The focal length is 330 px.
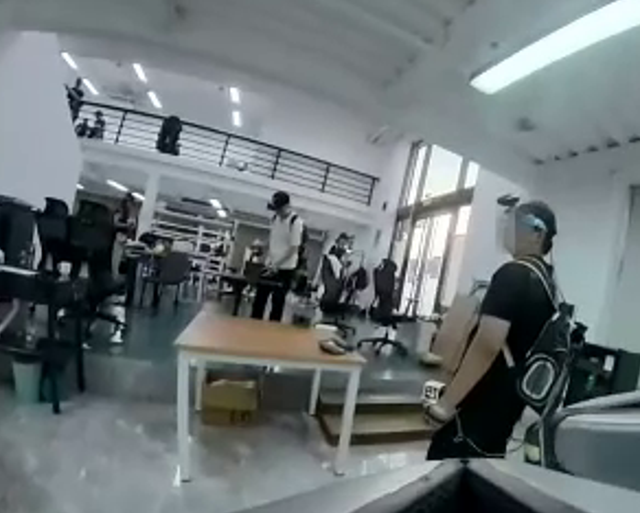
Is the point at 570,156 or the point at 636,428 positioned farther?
the point at 570,156

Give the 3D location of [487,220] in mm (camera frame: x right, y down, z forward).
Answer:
(2181, -542, 4050)

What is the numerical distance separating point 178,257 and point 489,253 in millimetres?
4018

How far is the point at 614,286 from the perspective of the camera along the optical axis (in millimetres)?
2219

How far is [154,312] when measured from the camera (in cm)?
449.2

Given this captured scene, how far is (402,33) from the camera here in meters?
1.90

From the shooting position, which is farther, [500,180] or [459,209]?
[459,209]

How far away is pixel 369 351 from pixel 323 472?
2.52 meters

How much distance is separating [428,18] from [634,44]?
4.326 ft

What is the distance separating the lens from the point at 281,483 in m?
1.76

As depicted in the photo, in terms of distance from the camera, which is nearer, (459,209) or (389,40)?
(389,40)

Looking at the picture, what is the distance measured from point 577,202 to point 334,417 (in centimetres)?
317.7

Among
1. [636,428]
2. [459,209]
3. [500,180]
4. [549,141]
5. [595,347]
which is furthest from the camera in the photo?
[459,209]

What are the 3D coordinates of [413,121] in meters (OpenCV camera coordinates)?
(0.792, -1.285, 2.976)

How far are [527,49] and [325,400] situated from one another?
2827 mm

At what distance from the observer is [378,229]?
290.73 inches

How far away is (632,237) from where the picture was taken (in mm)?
2155

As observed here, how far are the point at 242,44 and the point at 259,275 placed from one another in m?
2.04

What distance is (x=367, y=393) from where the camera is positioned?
2861mm

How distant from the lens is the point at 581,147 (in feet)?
8.57

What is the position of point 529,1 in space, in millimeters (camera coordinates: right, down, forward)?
(988, -1495, 1383)

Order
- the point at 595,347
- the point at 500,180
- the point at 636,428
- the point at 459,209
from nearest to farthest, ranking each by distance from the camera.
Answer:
the point at 636,428
the point at 595,347
the point at 500,180
the point at 459,209

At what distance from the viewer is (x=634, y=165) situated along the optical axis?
2078 mm
